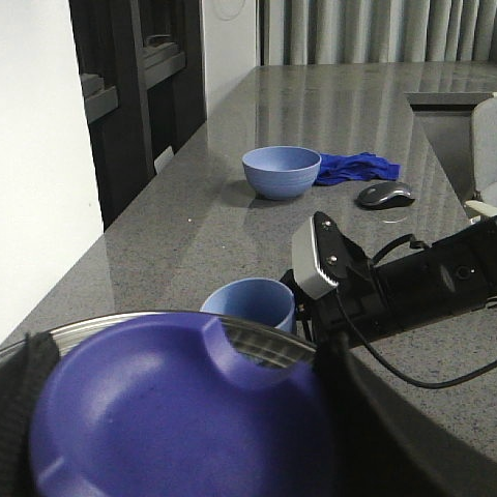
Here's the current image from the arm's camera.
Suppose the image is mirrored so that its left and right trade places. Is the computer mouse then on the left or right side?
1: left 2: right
1
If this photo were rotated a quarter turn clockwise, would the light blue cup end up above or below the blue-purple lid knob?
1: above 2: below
2
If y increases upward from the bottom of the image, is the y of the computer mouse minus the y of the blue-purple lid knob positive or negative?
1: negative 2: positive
2
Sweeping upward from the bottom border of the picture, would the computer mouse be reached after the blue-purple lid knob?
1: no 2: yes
2
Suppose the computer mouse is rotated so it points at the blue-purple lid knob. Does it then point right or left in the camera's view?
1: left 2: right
1
